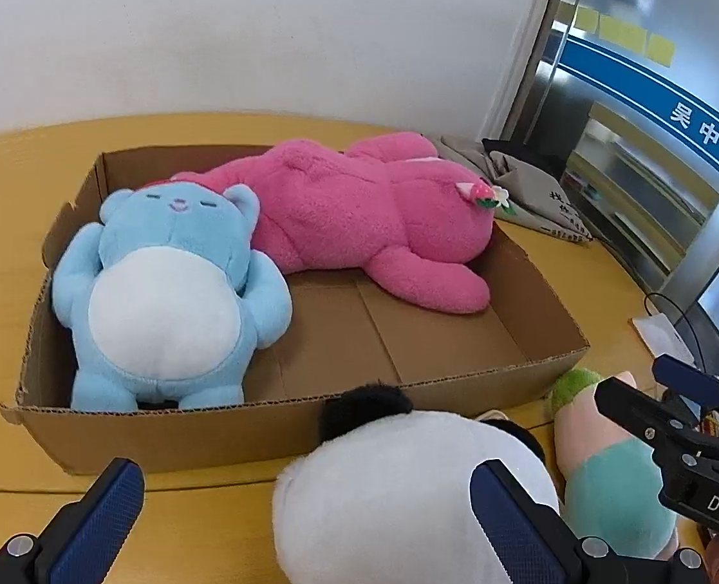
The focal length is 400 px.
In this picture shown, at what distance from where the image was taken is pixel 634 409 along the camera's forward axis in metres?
0.138

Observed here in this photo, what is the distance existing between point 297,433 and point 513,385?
0.600 ft

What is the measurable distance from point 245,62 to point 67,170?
0.441 metres

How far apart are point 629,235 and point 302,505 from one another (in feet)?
3.069

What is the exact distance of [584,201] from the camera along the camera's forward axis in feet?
2.920

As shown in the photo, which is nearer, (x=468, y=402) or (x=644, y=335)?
(x=468, y=402)

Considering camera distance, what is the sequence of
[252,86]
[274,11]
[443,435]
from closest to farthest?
1. [443,435]
2. [274,11]
3. [252,86]

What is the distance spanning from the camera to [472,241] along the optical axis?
419mm

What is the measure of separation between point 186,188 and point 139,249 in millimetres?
63

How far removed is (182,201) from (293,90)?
2.251ft

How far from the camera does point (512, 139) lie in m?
1.028

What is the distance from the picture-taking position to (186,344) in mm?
214

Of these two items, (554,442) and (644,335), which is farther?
(644,335)

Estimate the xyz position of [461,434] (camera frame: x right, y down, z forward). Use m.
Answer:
(0.053, 0.070, 0.186)

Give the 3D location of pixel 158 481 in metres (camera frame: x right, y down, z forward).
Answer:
(-0.132, 0.124, 0.215)

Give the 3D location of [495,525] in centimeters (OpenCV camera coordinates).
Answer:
(3.9, 6.1, 8.8)

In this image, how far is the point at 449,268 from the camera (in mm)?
418

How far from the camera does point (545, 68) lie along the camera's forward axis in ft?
2.911

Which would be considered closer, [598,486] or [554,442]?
[598,486]

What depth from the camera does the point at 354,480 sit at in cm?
16.4

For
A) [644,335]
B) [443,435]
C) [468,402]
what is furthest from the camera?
[644,335]

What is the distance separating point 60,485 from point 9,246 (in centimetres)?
32.6

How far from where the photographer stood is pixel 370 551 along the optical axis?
0.140 m
